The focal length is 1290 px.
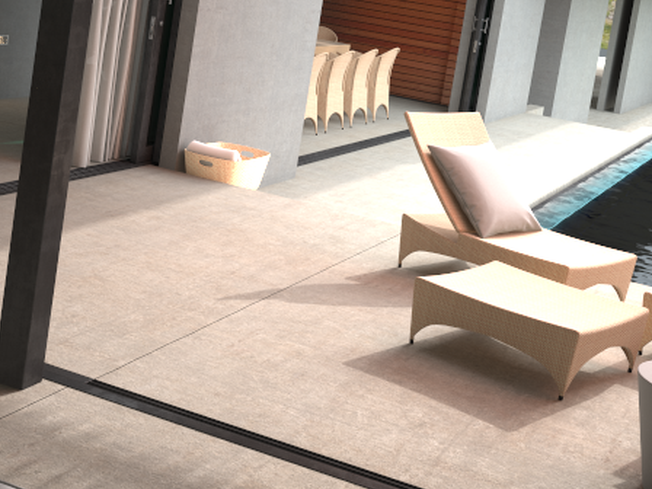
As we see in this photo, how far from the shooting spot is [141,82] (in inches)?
330

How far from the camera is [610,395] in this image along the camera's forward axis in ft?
18.1

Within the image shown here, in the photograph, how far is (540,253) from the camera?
663 cm

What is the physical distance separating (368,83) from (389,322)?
28.7ft

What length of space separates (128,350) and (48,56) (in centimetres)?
135

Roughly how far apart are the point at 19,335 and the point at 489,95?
12417 millimetres

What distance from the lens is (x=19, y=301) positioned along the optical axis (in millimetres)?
4335

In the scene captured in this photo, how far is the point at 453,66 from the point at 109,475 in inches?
687

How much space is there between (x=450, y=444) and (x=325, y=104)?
8.73 metres

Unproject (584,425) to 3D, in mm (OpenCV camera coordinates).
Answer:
(972, 673, 5099)

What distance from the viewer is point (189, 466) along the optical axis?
405 centimetres

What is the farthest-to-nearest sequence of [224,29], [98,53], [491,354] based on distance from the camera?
[224,29] > [98,53] > [491,354]

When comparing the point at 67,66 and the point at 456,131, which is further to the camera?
the point at 456,131

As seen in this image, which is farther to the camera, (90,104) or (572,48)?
(572,48)

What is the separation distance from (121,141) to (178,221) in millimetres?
1559

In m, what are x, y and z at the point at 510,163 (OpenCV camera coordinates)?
(1.88, -0.84, 13.33)

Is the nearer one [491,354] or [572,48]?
[491,354]

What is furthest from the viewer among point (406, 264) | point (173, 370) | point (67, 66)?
point (406, 264)

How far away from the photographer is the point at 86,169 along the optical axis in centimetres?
807

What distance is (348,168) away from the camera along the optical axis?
454 inches

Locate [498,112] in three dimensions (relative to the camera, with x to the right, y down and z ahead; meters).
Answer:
(2.23, -1.72, 16.81)

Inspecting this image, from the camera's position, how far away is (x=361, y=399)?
4.95 m

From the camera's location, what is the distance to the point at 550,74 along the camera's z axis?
19971mm
